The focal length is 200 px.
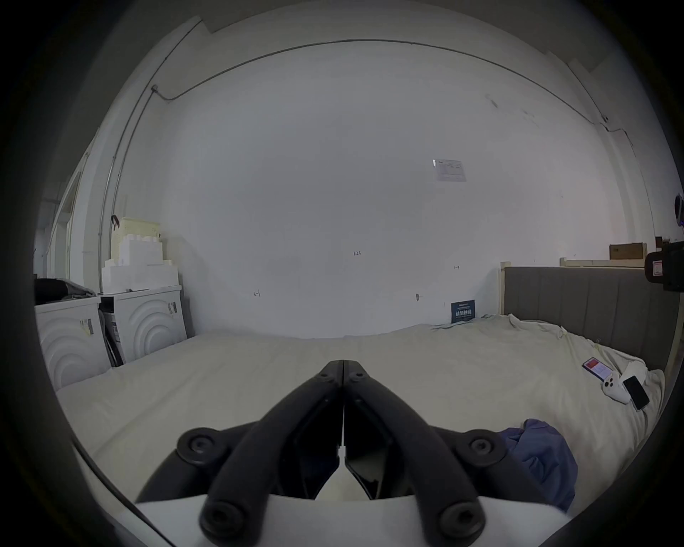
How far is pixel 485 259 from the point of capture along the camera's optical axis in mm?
1092

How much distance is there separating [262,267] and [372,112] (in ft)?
4.247

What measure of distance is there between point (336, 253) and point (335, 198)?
0.327m

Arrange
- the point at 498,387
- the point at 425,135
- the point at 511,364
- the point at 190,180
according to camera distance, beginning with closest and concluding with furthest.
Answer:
the point at 498,387 → the point at 511,364 → the point at 425,135 → the point at 190,180

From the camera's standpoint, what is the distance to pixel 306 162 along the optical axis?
115.1cm

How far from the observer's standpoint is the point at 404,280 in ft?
3.716

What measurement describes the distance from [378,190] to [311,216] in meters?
0.430

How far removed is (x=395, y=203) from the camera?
44.28 inches

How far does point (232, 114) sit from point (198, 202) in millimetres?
819

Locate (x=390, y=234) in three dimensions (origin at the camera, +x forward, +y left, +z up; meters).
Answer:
(1.132, -0.275, 0.229)

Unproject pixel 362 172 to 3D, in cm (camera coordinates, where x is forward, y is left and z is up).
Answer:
(113.0, -12.1, 62.1)

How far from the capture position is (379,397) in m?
0.072

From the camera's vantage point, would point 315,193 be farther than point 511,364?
Yes

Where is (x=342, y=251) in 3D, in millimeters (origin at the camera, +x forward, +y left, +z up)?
(1153, 1, 131)

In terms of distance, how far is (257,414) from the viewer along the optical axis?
0.421 meters

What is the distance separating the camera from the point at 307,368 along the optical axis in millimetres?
704

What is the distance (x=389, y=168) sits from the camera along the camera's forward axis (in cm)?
111.8

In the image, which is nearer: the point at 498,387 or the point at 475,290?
the point at 498,387

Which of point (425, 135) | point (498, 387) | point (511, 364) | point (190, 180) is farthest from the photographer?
point (190, 180)

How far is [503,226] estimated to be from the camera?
107.3cm

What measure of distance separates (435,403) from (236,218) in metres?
1.417

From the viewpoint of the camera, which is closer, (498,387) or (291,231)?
(498,387)

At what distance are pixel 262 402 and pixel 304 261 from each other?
32.50 inches
